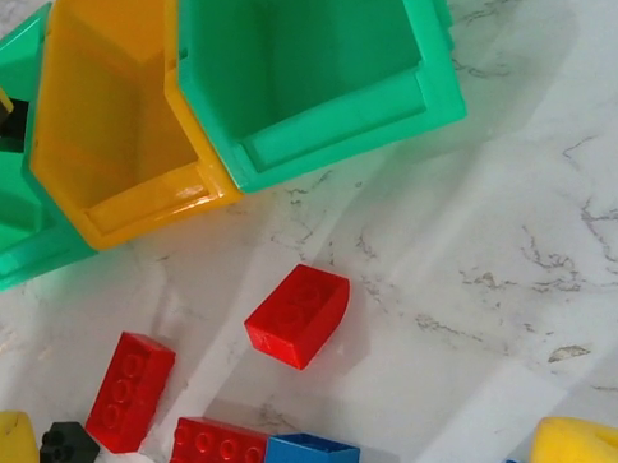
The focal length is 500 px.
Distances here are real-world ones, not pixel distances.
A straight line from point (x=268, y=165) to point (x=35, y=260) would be 20.0 centimeters long.
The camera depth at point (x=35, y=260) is 34.3 centimeters.
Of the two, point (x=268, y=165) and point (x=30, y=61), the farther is point (x=30, y=61).
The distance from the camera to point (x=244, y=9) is 31.9 centimeters.
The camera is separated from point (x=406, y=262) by 24.8 centimeters.
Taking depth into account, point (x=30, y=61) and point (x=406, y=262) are 32.3 centimeters apart.
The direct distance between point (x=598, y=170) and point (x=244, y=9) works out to 22.3 centimeters.
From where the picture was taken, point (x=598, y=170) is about 21.8 centimeters away.
